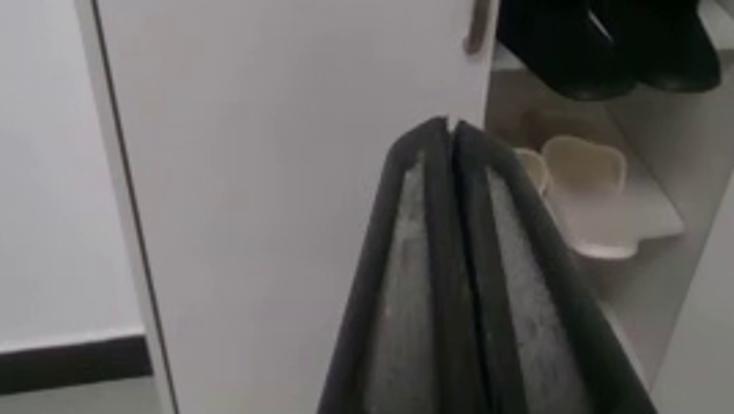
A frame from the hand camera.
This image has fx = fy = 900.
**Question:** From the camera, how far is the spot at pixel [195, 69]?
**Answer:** 0.501m.

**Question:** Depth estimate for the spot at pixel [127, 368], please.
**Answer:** 1.028m.

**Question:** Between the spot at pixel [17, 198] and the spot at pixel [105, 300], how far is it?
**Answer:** 0.162m.

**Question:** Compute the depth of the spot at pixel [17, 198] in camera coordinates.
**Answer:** 0.858m.

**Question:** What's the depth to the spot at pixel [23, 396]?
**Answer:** 1.023m.

